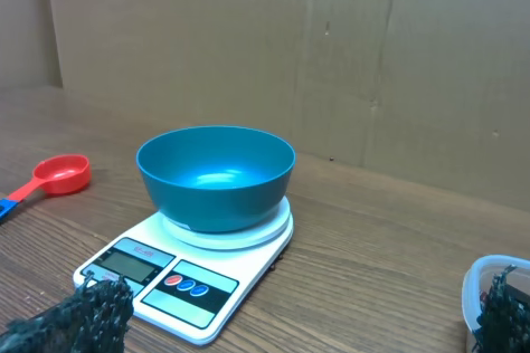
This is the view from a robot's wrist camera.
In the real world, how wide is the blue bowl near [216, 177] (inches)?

5.4

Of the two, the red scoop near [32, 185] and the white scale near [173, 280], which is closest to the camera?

white scale

